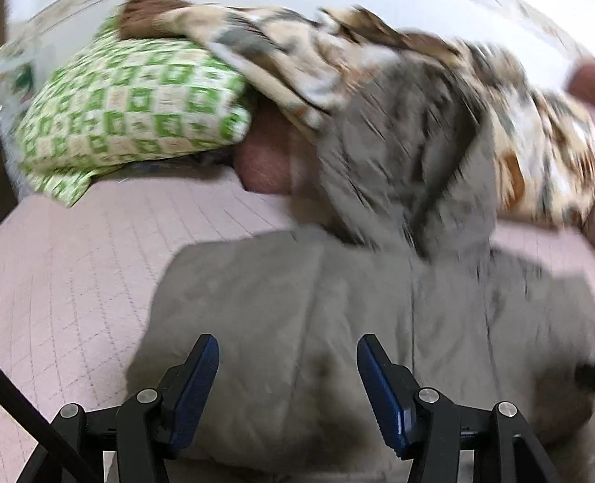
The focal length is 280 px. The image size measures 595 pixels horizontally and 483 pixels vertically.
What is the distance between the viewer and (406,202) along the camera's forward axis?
0.386 meters

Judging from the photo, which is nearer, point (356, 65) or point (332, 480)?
point (332, 480)

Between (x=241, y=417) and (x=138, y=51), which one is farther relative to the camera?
(x=138, y=51)

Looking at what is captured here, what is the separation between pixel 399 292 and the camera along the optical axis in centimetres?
19.5

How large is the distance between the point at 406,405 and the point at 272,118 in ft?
1.432

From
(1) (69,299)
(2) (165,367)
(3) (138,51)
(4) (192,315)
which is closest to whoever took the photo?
(2) (165,367)

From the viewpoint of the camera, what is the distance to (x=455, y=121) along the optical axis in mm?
343

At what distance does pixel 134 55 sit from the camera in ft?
1.072

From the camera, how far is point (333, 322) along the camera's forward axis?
172 millimetres

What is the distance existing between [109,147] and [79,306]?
0.855 ft

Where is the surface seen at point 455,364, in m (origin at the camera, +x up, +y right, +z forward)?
(-0.078, 0.105, 0.152)

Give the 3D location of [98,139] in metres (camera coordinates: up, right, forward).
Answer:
(0.169, -0.309, 0.348)

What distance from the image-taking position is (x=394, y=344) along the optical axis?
163 millimetres

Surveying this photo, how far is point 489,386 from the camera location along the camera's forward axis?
0.141 meters

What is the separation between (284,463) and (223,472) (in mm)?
43

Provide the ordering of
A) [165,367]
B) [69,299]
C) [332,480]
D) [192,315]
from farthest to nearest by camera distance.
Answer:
[69,299], [192,315], [165,367], [332,480]

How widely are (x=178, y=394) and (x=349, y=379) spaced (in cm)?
10.0

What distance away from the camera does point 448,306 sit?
0.187m

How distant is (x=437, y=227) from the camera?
0.310m

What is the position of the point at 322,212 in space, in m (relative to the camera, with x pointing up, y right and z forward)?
(0.044, 0.038, 0.432)

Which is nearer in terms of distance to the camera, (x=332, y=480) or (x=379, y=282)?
(x=332, y=480)

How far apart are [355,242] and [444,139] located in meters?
0.225

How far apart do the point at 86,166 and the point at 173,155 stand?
179 mm
